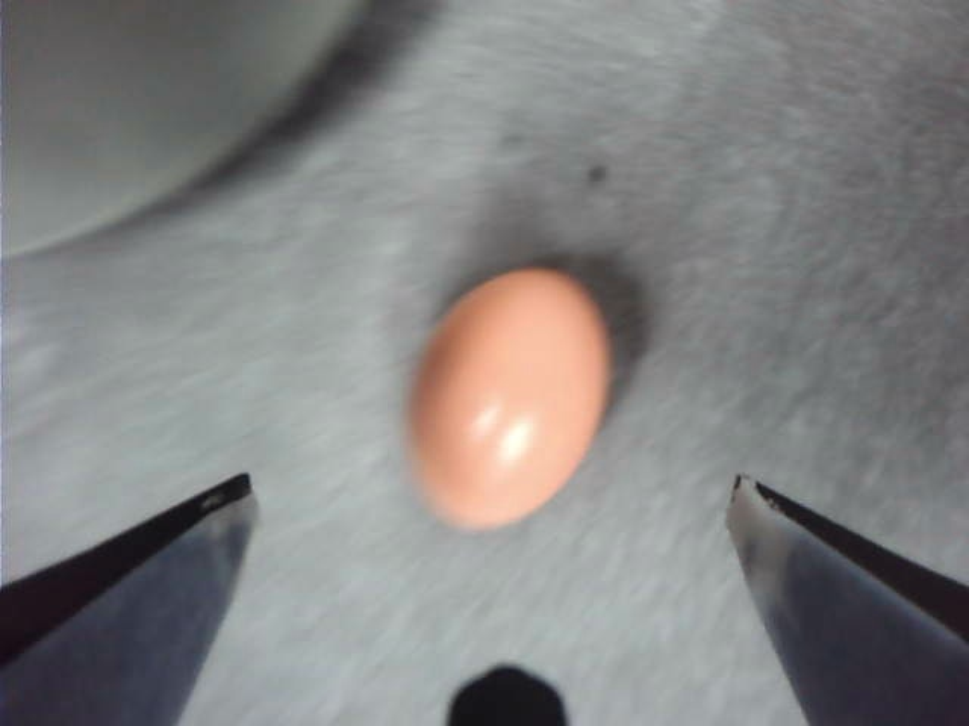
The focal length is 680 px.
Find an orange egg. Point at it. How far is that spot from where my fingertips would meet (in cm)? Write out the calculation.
Where the fingertips would meet: at (495, 492), depth ≈ 13.4 cm
Orange egg: at (509, 394), depth ≈ 14.2 cm
Forward = object depth - fingertip depth = 14.2 - 13.4 = 0.8 cm
Right of the fingertips ≈ 0.3 cm
Down from the fingertips ≈ -1.9 cm
Straight-line distance = √(forward² + right² + down²) = √(0.8² + 0.3² + (-1.9)²) = 2.1 cm
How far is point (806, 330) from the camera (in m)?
0.17
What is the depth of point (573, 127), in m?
0.17
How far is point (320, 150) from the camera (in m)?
0.18
